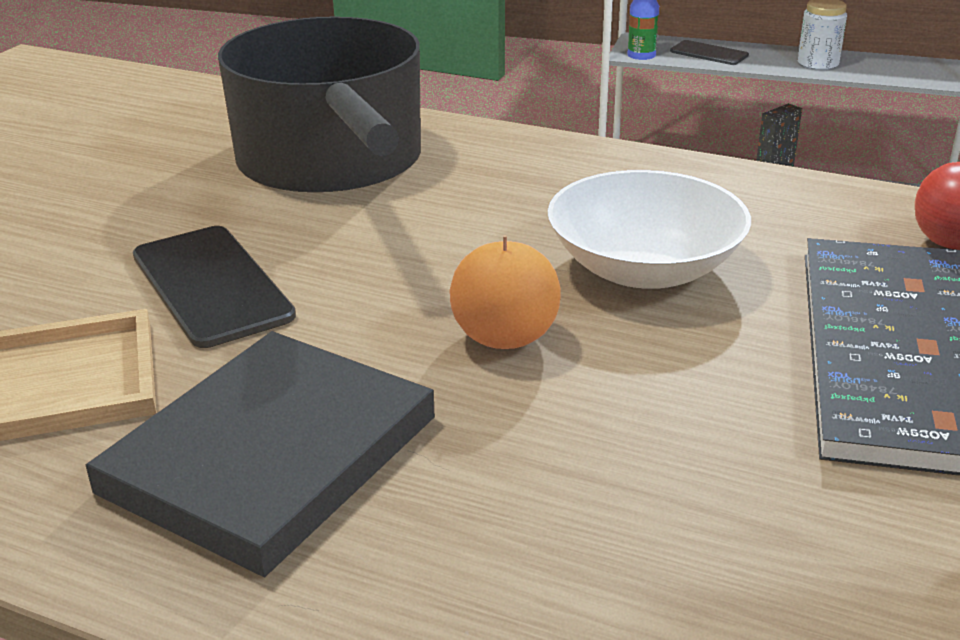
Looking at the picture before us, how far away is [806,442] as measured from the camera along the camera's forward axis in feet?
2.180

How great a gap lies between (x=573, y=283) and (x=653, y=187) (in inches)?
4.52

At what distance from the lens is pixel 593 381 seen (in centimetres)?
71.8

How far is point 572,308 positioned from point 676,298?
0.075 metres

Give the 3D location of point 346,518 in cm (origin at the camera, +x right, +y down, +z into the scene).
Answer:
(-7.2, 10.7, 61.5)

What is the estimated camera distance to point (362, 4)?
322.5 centimetres

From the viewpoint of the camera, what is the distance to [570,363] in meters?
0.735

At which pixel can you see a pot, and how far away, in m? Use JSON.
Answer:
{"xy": [304, 117], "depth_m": 0.912}

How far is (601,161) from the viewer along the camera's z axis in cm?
99.4

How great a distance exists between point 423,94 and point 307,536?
2.601m

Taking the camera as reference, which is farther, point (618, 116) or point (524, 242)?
point (618, 116)

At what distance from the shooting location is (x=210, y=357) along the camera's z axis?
0.746 meters

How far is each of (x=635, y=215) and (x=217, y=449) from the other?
39.1 centimetres

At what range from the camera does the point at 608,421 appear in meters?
0.684

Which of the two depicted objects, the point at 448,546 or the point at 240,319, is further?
the point at 240,319

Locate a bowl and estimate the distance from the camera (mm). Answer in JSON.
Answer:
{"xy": [648, 226], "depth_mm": 873}

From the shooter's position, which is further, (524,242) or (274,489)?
(524,242)

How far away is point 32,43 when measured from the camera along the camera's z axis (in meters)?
3.495

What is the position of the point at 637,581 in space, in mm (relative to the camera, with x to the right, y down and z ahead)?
(79, 131, 573)
